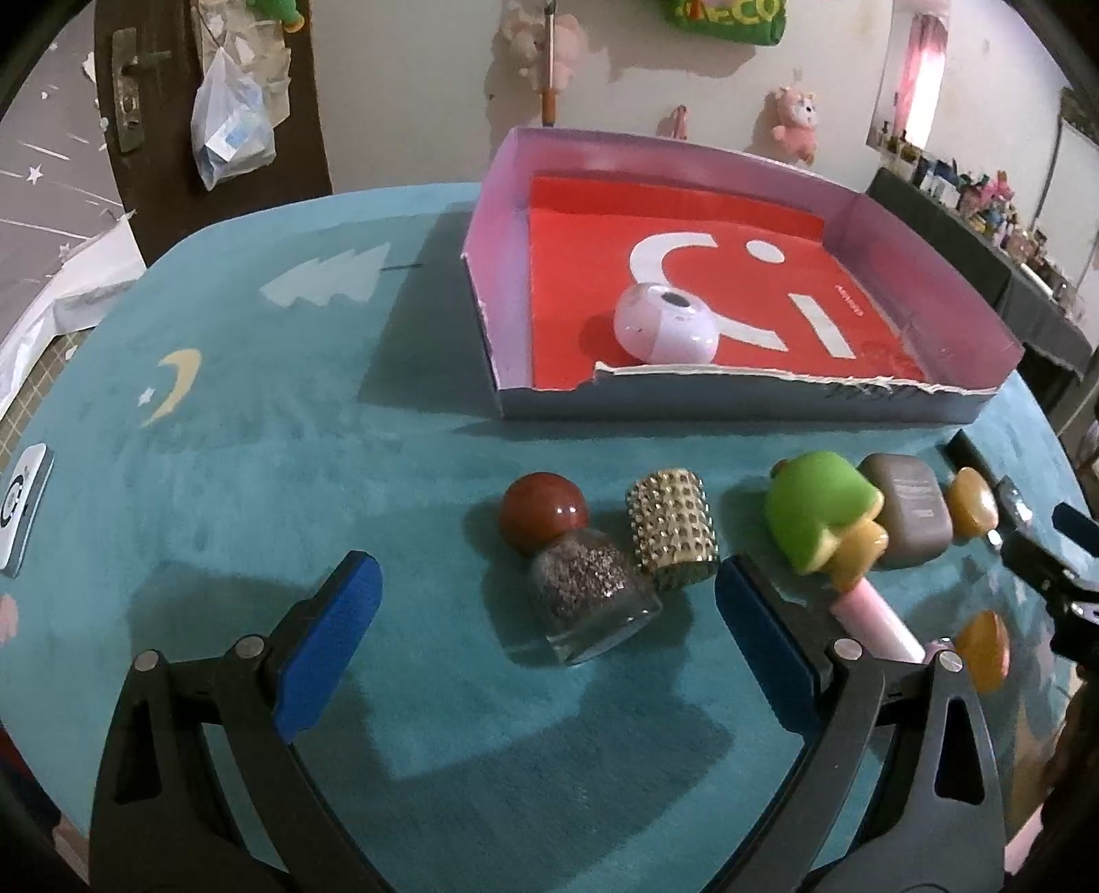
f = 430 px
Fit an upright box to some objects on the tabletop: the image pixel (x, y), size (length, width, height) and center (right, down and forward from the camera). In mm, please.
- clear glitter jar: [588, 597]; [30, 27, 25]; [10, 42, 109] mm
- green toy: [821, 511]; [45, 34, 32]; [90, 27, 118] mm
- brown ball: [537, 508]; [24, 20, 23]; [-3, 22, 124] mm

